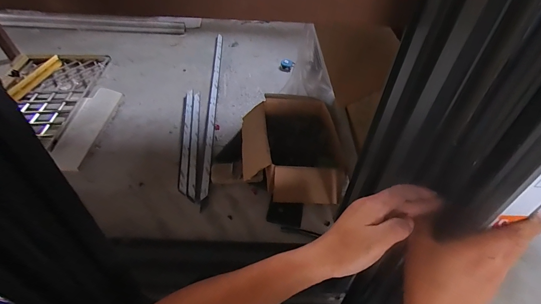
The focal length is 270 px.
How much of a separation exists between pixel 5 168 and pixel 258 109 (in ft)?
2.755

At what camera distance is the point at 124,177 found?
107.3 cm

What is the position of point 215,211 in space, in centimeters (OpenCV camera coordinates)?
(-19.9, 21.5, 99.2)

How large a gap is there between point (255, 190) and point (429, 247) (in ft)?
2.583

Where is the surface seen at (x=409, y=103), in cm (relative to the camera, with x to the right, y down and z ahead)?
(20.6, -7.2, 40.6)

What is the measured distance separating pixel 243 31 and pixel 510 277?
5.884ft

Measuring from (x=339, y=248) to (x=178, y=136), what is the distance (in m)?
1.063

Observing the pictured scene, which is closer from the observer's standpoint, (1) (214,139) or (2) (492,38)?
(2) (492,38)

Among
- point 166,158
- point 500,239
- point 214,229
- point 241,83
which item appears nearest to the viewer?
point 500,239

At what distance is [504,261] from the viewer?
26.7 cm

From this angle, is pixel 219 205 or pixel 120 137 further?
pixel 120 137

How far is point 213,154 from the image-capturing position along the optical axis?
1135 mm

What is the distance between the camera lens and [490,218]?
262 millimetres

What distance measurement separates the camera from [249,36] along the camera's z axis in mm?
1774

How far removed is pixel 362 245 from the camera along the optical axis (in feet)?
0.865

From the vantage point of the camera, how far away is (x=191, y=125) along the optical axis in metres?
1.246

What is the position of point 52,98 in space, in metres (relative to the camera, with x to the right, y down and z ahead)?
(-1.094, -0.269, 1.374)

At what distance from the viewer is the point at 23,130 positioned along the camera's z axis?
1.129ft

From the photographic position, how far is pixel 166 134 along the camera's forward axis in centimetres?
121.8

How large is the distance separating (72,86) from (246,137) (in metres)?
1.101

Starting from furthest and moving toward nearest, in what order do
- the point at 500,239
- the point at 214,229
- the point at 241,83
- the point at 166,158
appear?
the point at 241,83 → the point at 166,158 → the point at 214,229 → the point at 500,239

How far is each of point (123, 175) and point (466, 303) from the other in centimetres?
111.7

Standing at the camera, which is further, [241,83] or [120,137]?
[241,83]
